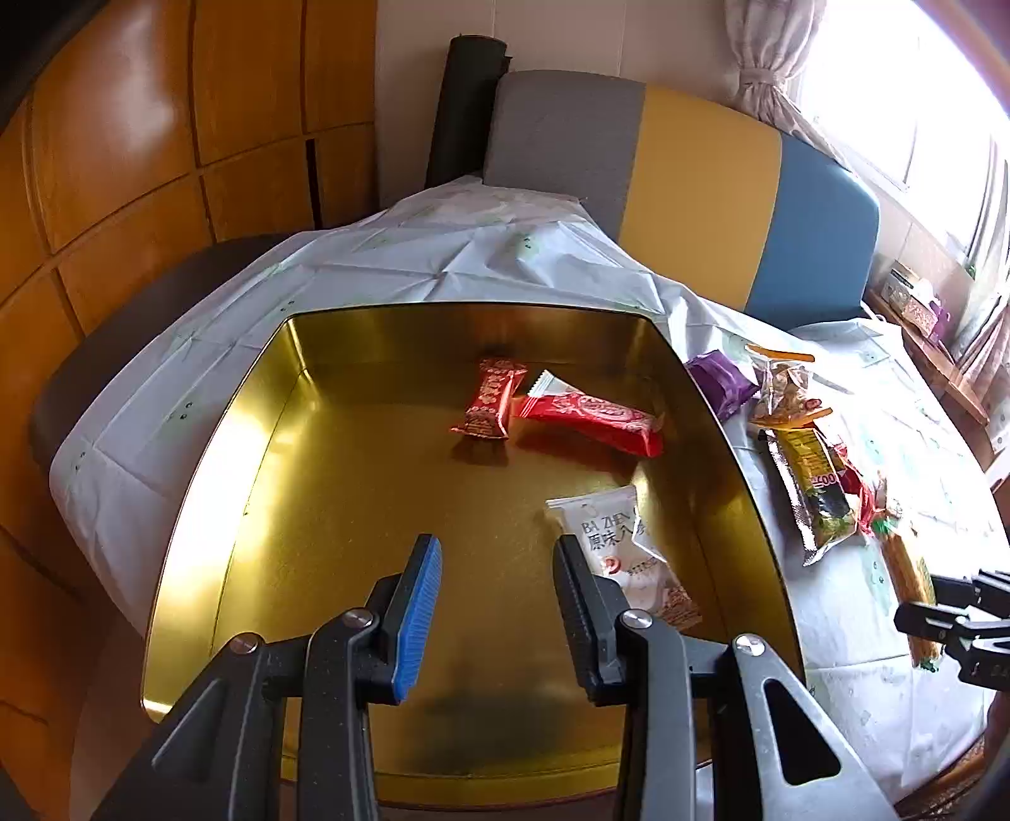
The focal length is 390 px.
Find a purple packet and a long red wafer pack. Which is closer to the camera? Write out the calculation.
Purple packet: pixel (720, 380), depth ≈ 27.1 cm
Long red wafer pack: pixel (552, 400), depth ≈ 24.0 cm
Comparison: 24.0 < 27.1
Answer: long red wafer pack
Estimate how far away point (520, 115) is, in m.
0.716
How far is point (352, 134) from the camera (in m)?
0.894
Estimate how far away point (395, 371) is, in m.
0.281
